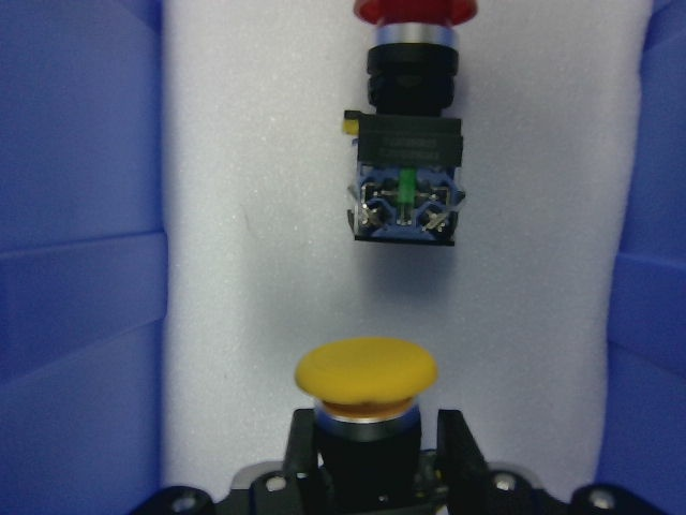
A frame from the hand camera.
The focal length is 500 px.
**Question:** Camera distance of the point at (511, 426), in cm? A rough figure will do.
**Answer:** 22 cm.

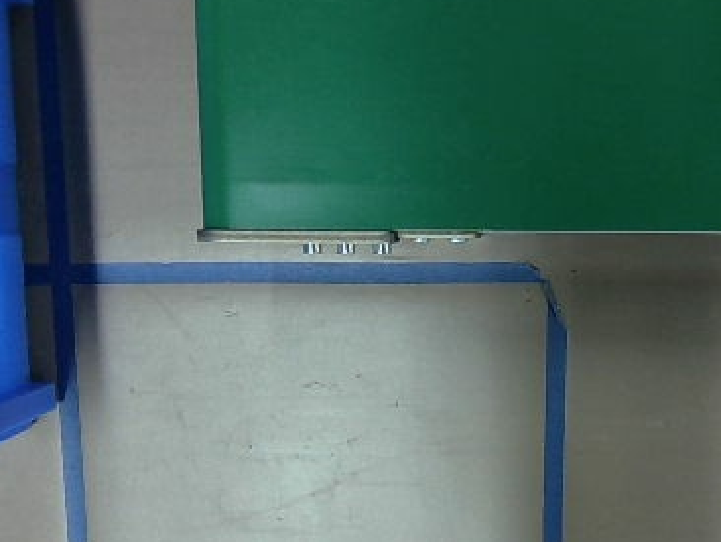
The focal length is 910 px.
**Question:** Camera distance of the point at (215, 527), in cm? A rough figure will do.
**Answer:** 46 cm.

